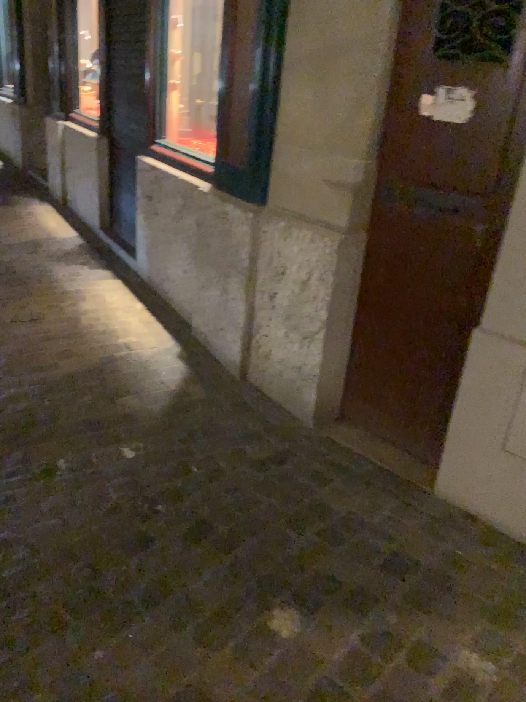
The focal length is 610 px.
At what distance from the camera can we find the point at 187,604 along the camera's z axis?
162 centimetres

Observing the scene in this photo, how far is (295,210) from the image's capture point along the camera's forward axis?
2366 millimetres

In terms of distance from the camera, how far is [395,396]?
7.63 ft

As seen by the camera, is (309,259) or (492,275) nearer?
(492,275)

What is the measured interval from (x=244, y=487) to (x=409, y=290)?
91 centimetres

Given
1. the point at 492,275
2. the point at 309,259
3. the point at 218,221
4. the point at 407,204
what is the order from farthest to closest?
the point at 218,221, the point at 309,259, the point at 407,204, the point at 492,275

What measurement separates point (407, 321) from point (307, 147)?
758 millimetres

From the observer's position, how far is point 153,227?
145 inches

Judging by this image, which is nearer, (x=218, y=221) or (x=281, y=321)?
(x=281, y=321)

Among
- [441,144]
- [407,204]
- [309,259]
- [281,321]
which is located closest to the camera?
[441,144]

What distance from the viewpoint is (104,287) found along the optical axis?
376 centimetres

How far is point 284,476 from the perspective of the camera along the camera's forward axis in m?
2.16

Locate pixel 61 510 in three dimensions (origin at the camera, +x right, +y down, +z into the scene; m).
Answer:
(-0.63, 0.50, 1.91)

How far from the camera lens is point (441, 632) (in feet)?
5.23

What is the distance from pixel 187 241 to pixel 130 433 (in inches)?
47.5

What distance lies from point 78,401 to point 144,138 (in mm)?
1958

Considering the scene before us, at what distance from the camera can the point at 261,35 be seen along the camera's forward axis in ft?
7.63

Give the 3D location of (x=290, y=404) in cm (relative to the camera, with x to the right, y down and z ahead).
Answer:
(11, 22, 254)

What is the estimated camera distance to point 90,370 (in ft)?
9.04

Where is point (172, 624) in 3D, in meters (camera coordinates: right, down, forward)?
(-0.23, 0.70, 1.56)

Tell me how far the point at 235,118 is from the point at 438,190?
3.36ft

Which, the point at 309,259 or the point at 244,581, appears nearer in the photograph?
the point at 244,581

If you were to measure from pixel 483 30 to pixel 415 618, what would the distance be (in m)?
1.68
